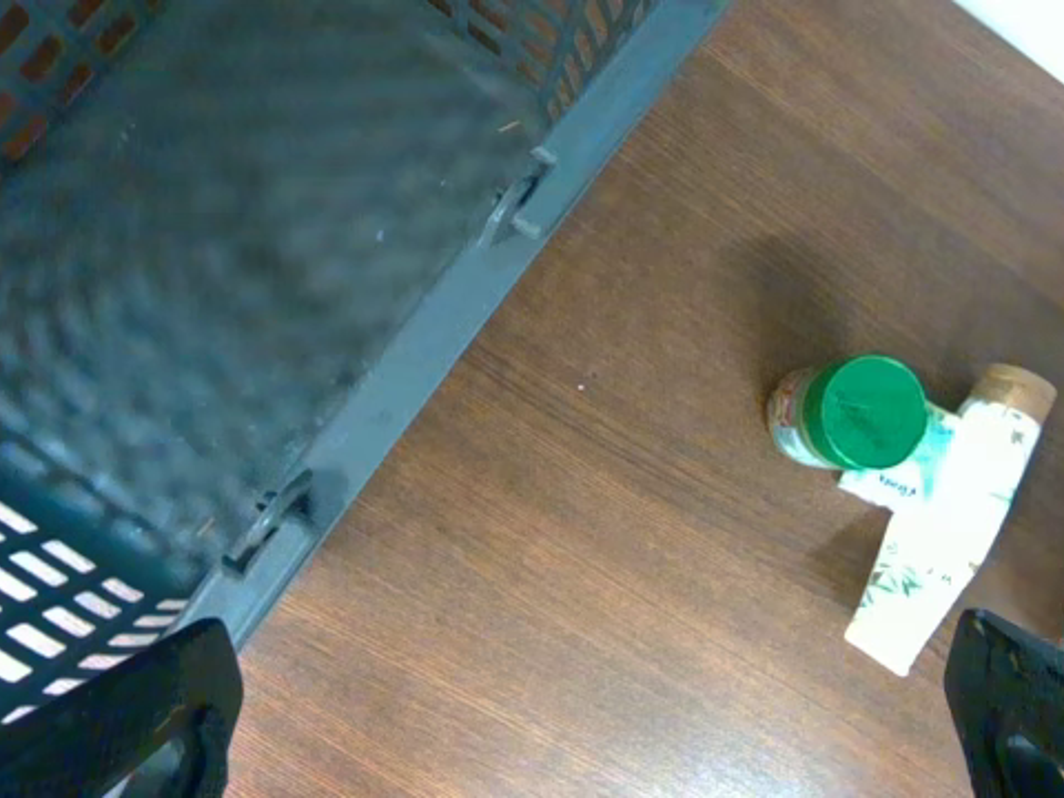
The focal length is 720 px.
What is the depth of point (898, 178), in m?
0.510
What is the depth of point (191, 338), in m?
0.404
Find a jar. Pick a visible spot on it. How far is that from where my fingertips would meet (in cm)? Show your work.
Where the fingertips would meet: at (591, 655), depth ~ 9.5 cm
Jar: at (850, 411), depth ~ 40.5 cm
Ahead = object depth - fingertip depth = 40.5 - 9.5 = 31.0 cm
Right of the fingertips ~ 14.2 cm
Down from the fingertips ~ -2.8 cm
Distance = sqrt(ahead**2 + right**2 + down**2) = sqrt(31.0**2 + 14.2**2 + (-2.8)**2) = 34.2 cm
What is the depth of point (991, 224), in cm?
52.1
